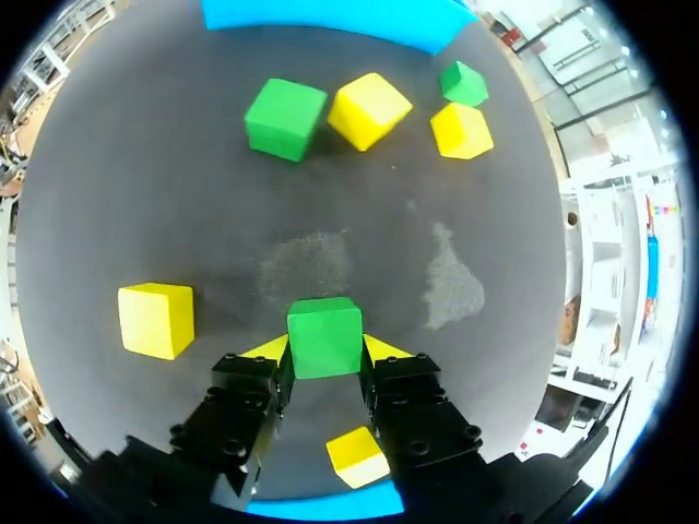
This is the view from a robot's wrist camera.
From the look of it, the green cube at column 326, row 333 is 0.087 meters from the camera.
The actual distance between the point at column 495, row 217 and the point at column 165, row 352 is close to 0.216 meters.
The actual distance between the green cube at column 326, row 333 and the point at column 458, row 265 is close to 0.097 meters.
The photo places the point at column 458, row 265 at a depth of 0.133 meters.
